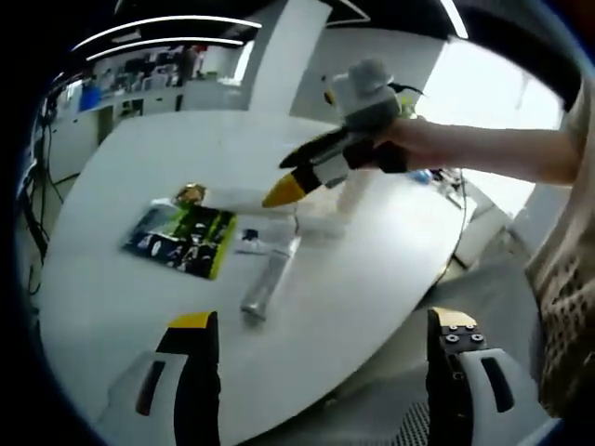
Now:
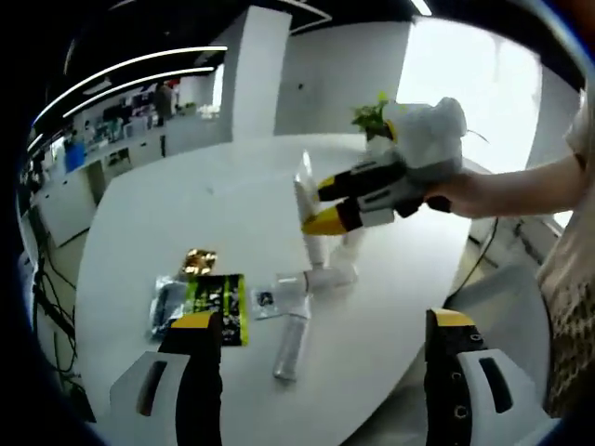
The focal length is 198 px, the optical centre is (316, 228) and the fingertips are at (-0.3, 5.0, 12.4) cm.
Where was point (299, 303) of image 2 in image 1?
[285, 244]
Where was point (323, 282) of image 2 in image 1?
[313, 228]
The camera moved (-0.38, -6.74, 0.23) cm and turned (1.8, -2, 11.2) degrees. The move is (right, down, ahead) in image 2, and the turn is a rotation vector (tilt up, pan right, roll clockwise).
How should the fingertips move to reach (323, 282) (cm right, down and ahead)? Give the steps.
Match in image 1: (313, 228)
Lens distortion: small
Corrected for the turn = (313, 228) rotated by (-1.8, 2, -11.2) degrees = (321, 234)
Shift in y = 234 - 282 = -48 px
Pixels from centre = 234 - 228 = 6 px
Depth = (focal length * move down - pixels from centre * move ahead) / shift = (198 * (-6.74) - 6 * 0.23) / (-48) = (-1334.52 - 1.38) / (-48) = -1335.9 / (-48) = 27.8 cm
Right of the camera ~ 1.0 cm
Down from the camera ~ 7.8 cm
Offset = (right, down, depth) - fingertips = (1.0, 7.8, 27.8) - (-0.3, 5.0, 12.4) = (1.3, 2.8, 15.4) cm
Between the fingers? no
